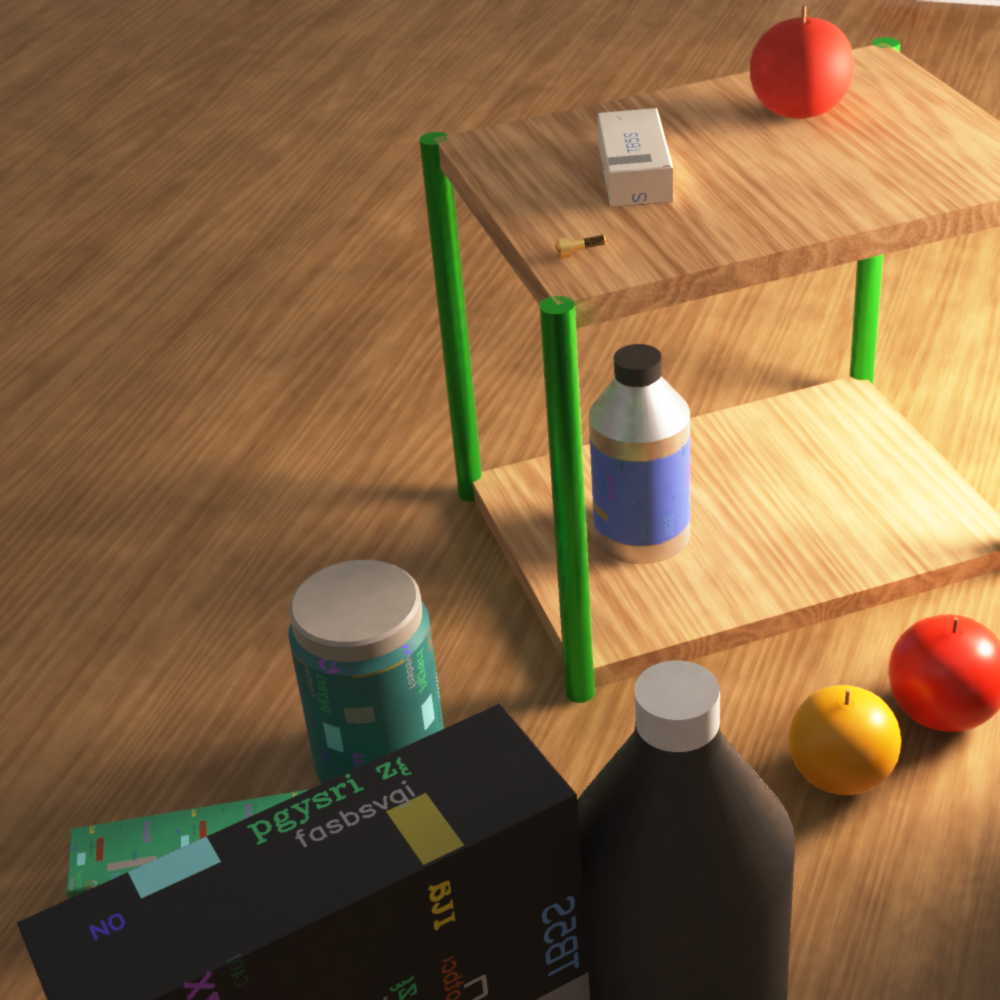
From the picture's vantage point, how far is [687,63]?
5.853ft

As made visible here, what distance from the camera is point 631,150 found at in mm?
944

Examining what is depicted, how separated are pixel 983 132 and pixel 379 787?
1.988 ft

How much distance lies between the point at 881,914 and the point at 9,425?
2.589 feet

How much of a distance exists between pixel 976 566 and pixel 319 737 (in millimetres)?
448

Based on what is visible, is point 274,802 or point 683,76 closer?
point 274,802

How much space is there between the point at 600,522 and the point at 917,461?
24.1 cm

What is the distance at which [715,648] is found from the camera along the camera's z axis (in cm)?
104.4

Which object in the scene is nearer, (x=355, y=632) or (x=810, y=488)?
(x=355, y=632)

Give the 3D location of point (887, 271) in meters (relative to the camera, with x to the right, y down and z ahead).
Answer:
(0.331, -0.195, 1.406)

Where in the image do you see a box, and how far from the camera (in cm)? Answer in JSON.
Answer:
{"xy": [635, 158], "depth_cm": 93.6}

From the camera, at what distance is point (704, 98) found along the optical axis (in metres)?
1.05

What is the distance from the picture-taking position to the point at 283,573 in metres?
1.14

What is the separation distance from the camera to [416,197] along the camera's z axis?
1.58 meters

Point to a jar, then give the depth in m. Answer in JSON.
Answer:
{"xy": [362, 664], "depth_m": 0.896}

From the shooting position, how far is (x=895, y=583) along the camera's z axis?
106.4 centimetres

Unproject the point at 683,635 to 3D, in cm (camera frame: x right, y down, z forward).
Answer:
(11.5, 8.5, 103.7)

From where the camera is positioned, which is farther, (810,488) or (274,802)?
(810,488)

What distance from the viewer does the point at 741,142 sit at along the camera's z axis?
0.99 metres
